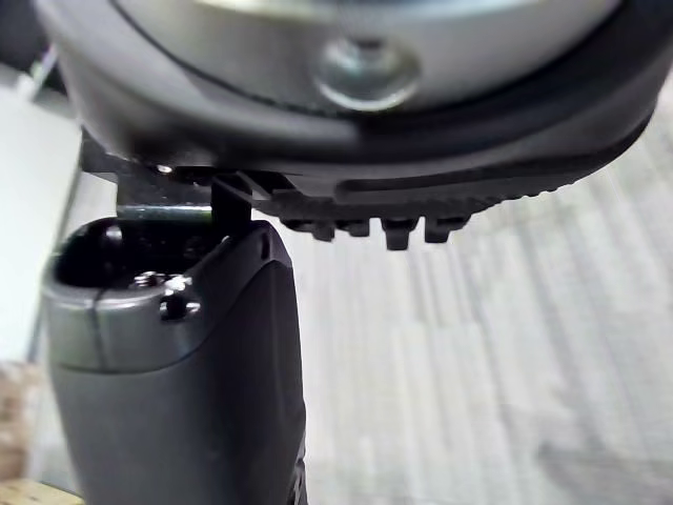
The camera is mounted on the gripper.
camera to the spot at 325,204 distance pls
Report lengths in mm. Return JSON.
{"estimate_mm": 76}
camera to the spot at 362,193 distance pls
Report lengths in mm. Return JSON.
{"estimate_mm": 69}
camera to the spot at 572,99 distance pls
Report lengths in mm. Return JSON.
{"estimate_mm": 48}
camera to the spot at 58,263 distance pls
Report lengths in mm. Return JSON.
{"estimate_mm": 58}
